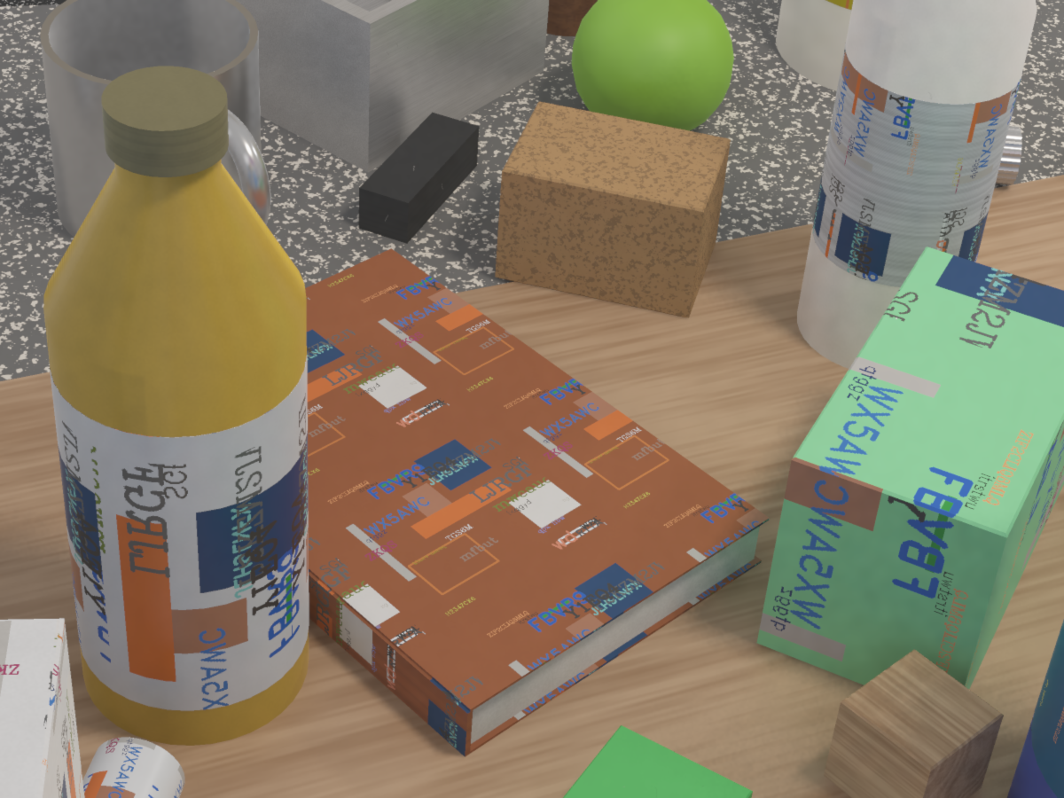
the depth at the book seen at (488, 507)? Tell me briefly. Roughly 655 millimetres from the viewpoint.
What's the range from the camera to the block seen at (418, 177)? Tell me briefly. Roughly 801 millimetres.
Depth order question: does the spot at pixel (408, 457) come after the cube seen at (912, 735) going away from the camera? yep
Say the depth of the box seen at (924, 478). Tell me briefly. Approximately 591 millimetres.
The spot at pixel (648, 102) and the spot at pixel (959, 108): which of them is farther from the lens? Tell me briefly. That would be the spot at pixel (648, 102).
